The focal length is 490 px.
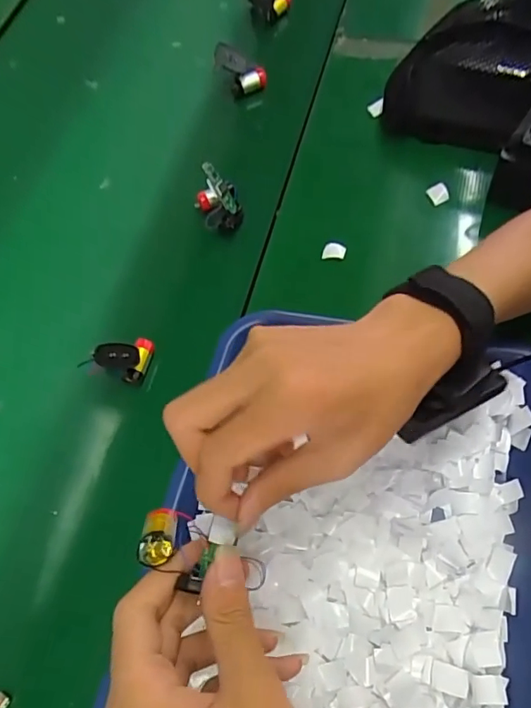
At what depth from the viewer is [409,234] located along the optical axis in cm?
46.5

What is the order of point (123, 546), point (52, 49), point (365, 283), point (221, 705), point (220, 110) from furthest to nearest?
point (52, 49), point (220, 110), point (365, 283), point (123, 546), point (221, 705)

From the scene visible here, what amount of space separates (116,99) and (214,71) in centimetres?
14.0

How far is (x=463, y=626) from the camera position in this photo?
262 millimetres

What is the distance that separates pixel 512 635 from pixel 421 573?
6.3 centimetres

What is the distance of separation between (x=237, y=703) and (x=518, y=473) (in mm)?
241

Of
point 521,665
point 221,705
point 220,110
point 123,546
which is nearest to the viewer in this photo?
point 221,705

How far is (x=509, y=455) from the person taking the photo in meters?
0.322

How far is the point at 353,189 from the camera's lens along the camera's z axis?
51.5cm

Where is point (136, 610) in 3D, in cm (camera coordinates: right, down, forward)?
(-5.3, 10.6, 18.9)

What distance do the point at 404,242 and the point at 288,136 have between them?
29.9 cm

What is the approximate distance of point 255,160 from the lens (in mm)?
661

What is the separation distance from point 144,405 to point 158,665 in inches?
11.44

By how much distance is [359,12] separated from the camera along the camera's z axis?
74.4 cm

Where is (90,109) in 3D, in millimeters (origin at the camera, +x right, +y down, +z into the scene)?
(-202, -278, 662)

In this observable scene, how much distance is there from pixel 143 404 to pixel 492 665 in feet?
1.111

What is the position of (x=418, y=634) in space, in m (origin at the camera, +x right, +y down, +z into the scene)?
(0.093, 0.170, 0.262)

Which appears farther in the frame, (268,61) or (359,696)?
(268,61)

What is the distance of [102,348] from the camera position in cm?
38.4

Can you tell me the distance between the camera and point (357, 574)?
28.7cm

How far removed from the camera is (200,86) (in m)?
0.640

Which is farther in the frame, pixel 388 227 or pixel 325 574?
pixel 388 227

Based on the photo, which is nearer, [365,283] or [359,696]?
[359,696]
